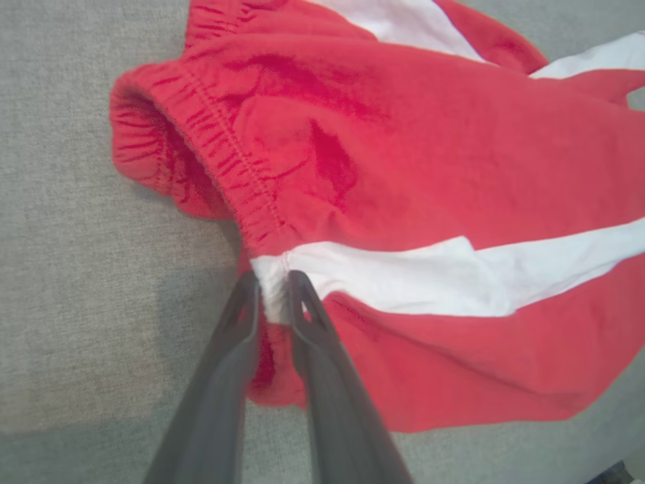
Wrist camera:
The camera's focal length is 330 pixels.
Input: Tell me the distance from the viewpoint to the shorts located at <455, 167>. I need it in centimetres.
Output: 16.5 centimeters.
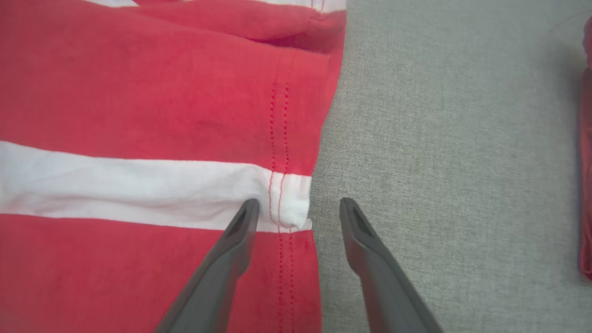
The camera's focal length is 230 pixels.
Input: Tell me the distance from the viewpoint to the hem located at <279, 138>. I need it in centimetres.
Output: 9.2 centimeters.
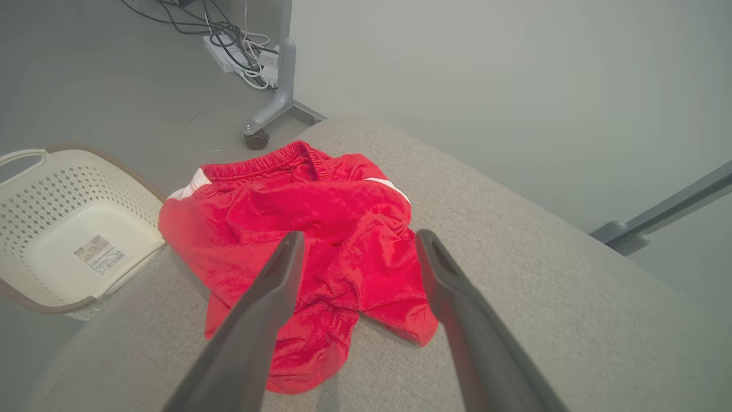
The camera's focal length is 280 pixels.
Input: Tell me the distance from the viewpoint to point <585, 378>. I need it in centimetres.
Output: 24.4 centimeters.
